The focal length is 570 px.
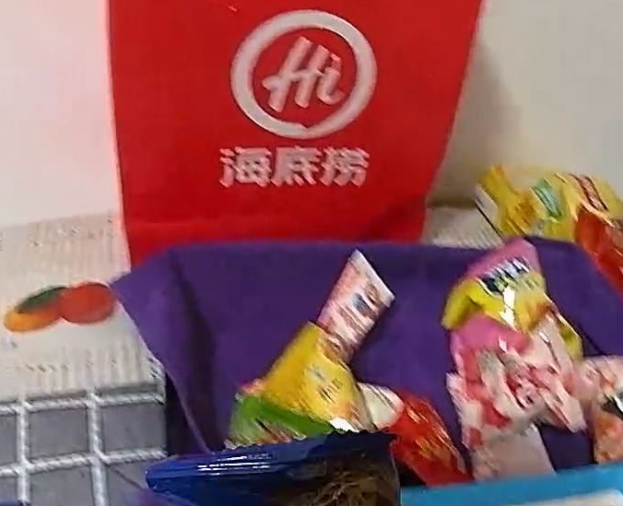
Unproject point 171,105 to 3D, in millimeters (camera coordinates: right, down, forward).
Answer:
(-81, -91, 325)

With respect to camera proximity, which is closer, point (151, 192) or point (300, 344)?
point (300, 344)

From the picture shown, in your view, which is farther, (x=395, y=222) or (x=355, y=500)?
(x=395, y=222)

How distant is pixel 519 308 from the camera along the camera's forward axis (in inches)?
13.13

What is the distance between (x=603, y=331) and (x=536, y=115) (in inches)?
10.42

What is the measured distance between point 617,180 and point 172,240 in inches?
21.60

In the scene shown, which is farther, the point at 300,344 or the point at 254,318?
the point at 254,318

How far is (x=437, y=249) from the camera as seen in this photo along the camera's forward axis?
412 mm

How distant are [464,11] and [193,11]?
164mm

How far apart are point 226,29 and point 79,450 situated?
246 mm

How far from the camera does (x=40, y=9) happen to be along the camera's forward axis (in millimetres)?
363

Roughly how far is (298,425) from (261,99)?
0.677ft

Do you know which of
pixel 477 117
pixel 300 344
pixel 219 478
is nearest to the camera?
pixel 219 478

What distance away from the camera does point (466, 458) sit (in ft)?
0.963

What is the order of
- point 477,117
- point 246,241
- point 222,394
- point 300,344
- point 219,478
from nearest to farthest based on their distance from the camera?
point 219,478, point 300,344, point 222,394, point 246,241, point 477,117

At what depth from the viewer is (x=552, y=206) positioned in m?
0.474

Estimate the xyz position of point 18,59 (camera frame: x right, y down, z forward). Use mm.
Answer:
(-219, -161, 379)

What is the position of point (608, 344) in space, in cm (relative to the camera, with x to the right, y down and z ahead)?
(21.9, 5.7, 37.4)

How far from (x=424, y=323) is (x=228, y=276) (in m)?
0.137

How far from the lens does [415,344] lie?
0.366m

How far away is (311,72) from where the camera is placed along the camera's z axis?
33.1 centimetres

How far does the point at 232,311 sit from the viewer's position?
36.3 centimetres

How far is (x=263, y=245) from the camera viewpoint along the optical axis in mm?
386
